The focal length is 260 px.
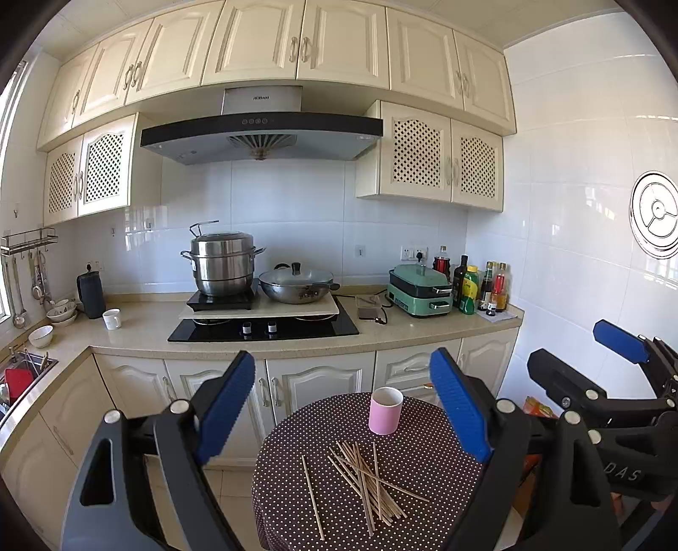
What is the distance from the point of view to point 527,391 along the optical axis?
1012 millimetres

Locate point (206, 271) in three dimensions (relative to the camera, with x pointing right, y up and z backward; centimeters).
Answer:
(-53.1, 4.7, -92.9)

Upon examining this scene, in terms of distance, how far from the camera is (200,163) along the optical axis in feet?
3.689

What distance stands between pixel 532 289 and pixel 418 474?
1049mm

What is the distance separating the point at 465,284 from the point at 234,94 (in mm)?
1338

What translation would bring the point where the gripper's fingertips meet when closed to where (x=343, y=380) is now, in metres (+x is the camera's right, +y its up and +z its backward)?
(0.009, -0.338, -0.825)

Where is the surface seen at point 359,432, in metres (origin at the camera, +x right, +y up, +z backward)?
(0.046, -0.394, -0.610)

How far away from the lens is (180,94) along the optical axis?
26.84 inches

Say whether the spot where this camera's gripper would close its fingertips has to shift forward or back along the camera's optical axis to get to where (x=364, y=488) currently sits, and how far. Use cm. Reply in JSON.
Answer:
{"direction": "forward", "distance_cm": 29.6}

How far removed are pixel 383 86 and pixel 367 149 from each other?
33.5cm

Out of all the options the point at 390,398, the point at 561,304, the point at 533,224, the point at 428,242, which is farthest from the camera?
the point at 428,242

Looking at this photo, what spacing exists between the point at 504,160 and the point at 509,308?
0.826m

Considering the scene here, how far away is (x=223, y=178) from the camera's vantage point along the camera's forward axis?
1.179 metres

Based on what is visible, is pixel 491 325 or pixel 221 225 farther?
pixel 221 225

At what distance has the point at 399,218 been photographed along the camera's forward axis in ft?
4.718

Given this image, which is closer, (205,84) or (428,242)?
(205,84)

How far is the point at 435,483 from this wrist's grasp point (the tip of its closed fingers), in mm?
553

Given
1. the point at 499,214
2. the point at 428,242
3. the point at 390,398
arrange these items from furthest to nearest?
the point at 428,242, the point at 499,214, the point at 390,398

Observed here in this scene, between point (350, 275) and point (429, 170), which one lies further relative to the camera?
point (350, 275)

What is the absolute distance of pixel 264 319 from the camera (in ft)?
3.502

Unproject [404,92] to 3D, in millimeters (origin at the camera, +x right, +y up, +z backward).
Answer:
(259, 784, -834)

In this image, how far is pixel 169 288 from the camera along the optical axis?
1.260m

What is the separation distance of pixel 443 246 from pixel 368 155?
2.180 feet

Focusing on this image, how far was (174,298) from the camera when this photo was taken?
125.3cm

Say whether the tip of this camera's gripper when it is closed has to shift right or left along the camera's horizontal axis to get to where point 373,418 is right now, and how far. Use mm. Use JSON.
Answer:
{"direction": "right", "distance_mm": 83}

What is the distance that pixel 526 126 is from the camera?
35.70 inches

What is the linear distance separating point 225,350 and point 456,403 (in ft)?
2.891
